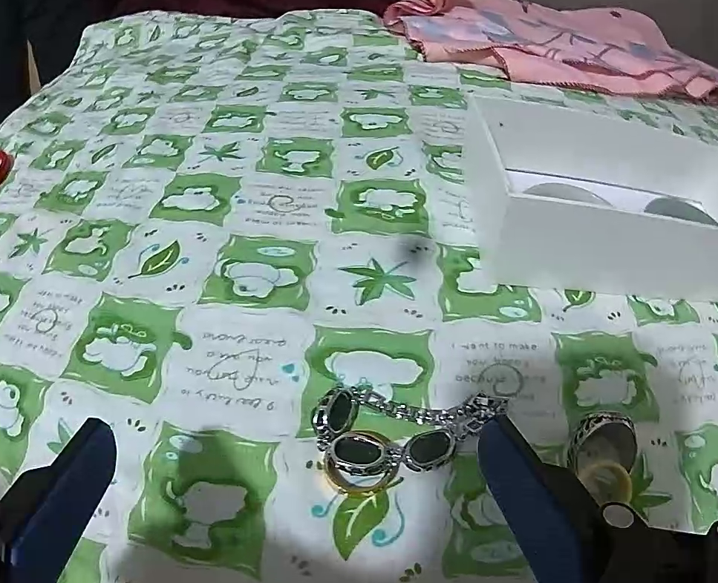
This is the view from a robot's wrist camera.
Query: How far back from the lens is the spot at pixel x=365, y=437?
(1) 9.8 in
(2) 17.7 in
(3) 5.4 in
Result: 3
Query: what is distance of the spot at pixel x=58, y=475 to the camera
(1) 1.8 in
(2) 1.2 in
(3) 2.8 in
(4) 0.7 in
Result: 3
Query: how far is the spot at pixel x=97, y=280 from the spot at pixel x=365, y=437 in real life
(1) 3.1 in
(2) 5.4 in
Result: 2
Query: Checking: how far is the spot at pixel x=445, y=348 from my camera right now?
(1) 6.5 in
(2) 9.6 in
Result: 1
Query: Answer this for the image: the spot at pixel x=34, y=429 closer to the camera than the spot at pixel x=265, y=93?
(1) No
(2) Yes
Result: 2
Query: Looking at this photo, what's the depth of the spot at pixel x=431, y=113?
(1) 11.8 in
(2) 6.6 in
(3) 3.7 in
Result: 1
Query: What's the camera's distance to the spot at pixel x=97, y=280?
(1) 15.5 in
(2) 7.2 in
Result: 2
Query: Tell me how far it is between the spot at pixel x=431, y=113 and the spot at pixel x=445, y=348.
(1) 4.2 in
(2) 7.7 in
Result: 2
